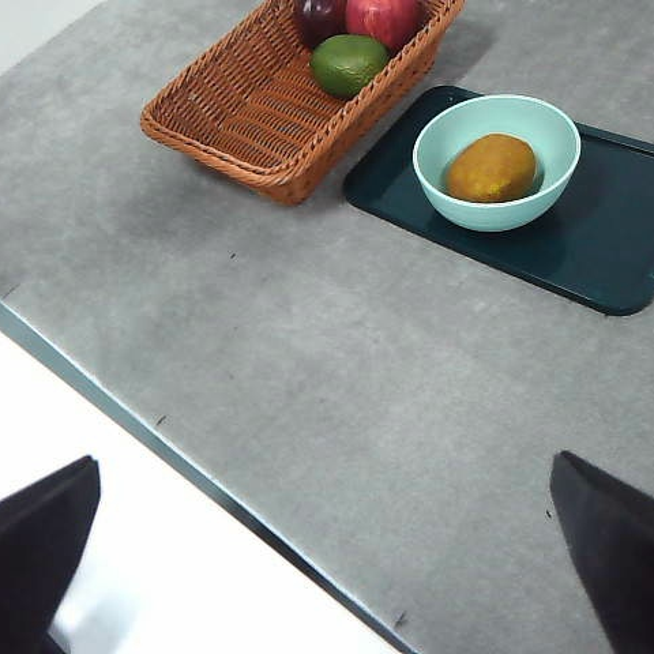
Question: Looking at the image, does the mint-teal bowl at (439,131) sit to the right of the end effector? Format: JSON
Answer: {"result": true}

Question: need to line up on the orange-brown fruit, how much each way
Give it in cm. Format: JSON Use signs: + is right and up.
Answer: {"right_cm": 12.4, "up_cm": 1.5}

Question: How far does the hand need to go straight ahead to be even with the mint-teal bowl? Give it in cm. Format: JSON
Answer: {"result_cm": 41.0}

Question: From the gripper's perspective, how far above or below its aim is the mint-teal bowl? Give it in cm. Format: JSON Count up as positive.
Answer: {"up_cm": 3.8}

